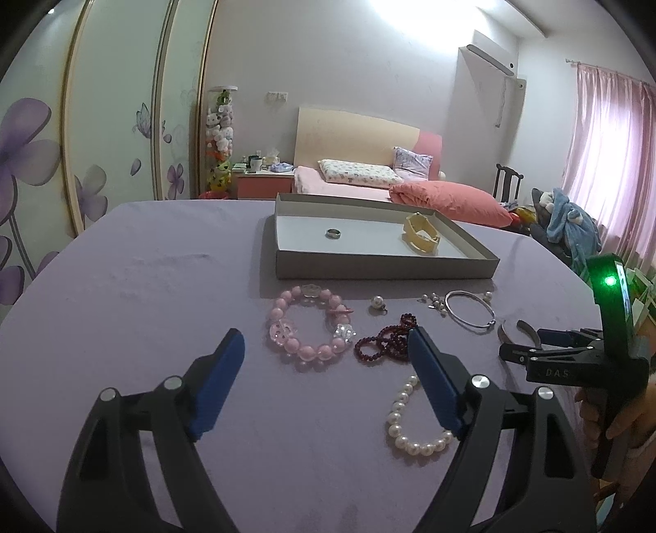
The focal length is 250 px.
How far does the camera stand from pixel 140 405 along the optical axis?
0.182ft

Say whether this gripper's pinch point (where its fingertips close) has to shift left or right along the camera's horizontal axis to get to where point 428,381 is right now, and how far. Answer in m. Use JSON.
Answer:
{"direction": "right", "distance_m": 0.040}

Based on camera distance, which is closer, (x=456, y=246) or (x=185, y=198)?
(x=456, y=246)

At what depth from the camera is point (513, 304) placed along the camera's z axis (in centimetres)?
28.0

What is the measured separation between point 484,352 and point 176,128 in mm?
1922

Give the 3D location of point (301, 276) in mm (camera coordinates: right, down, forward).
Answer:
(-28, 10, 266)

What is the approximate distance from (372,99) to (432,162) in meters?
0.861

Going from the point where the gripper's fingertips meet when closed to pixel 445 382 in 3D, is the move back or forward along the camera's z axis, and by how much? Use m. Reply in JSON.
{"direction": "back", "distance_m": 0.057}

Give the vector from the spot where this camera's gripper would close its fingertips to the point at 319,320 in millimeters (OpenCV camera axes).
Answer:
(-7, 12, 91)

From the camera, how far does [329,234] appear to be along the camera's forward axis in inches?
14.35

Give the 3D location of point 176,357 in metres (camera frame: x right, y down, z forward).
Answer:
(-0.117, 0.070, 0.161)

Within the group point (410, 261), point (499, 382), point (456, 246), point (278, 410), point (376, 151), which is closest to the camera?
point (278, 410)

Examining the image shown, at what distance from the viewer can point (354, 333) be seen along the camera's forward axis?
203mm

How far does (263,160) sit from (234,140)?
1.132ft

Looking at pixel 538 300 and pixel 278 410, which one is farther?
pixel 538 300

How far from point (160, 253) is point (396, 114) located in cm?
242.0

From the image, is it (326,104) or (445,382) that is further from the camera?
(326,104)

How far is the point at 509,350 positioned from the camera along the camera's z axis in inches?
7.32

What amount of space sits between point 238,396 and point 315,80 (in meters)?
2.325

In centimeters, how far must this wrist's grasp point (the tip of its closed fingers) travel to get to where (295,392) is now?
6.3

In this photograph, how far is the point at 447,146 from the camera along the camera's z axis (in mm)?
2255

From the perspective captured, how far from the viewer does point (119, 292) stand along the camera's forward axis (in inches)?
7.95

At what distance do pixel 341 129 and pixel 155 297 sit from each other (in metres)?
2.162

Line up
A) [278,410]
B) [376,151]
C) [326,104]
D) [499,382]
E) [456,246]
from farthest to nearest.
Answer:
[376,151], [326,104], [456,246], [499,382], [278,410]

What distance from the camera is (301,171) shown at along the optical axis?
193.4cm

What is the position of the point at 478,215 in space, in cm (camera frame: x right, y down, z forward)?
(87.9, -30.4, 125.2)

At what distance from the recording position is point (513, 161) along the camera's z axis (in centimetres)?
228.3
